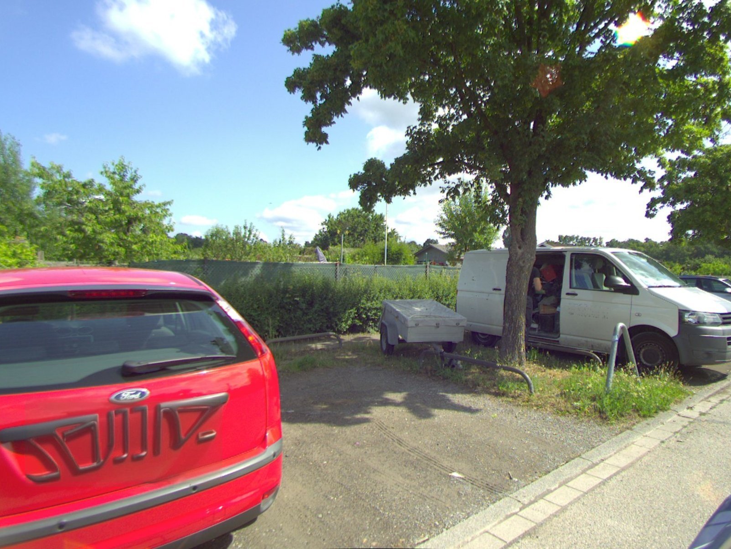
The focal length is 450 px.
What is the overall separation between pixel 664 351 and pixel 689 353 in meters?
0.32

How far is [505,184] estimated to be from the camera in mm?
6720

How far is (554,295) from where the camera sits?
8.07 m

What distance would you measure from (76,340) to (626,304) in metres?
6.93

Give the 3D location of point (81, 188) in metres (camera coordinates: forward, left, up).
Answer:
(12.61, 7.72, 2.25)

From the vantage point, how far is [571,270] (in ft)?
24.5

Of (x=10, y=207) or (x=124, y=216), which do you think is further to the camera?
(x=10, y=207)

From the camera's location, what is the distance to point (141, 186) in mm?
13393

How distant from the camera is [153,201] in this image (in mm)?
14434

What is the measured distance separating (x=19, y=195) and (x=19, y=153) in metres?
2.40

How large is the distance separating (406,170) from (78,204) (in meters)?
10.9

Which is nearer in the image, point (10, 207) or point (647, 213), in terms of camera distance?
point (647, 213)

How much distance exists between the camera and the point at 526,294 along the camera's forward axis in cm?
760

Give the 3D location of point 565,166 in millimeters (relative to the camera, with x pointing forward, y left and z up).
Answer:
(6747, -3036, 1577)

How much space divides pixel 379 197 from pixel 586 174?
387 cm

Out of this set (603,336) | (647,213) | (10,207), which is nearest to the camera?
(603,336)

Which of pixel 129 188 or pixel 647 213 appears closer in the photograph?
pixel 129 188

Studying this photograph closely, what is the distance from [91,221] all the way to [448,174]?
8.91 m

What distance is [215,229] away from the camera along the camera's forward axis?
76.4 feet

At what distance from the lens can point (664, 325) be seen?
6.25 m

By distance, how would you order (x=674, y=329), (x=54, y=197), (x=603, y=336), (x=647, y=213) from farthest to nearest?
(x=647, y=213)
(x=54, y=197)
(x=603, y=336)
(x=674, y=329)

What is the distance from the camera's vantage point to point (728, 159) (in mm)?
14299

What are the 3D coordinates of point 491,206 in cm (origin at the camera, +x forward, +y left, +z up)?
(653, -185, 95)
